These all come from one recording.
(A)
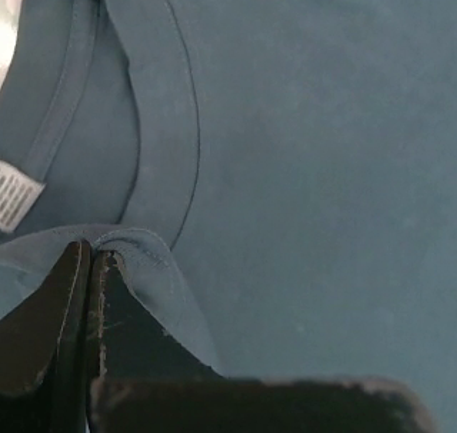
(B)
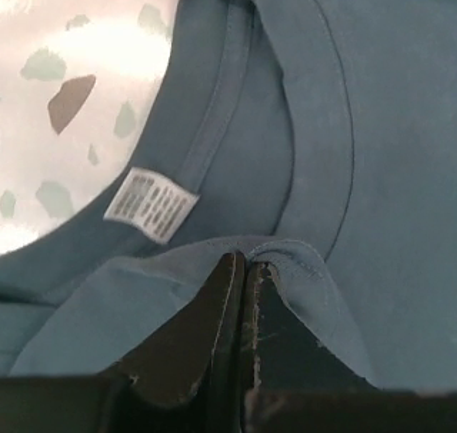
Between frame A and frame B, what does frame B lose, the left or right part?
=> right
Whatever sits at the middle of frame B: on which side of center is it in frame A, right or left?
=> left
